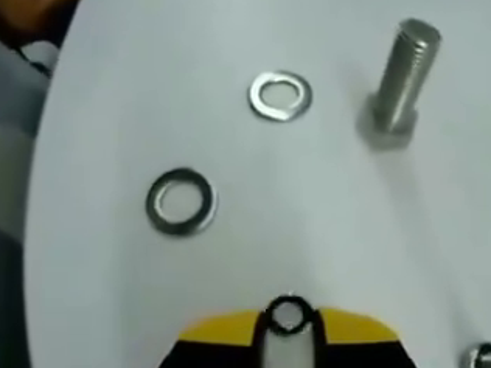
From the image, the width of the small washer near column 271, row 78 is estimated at 3.6 cm.
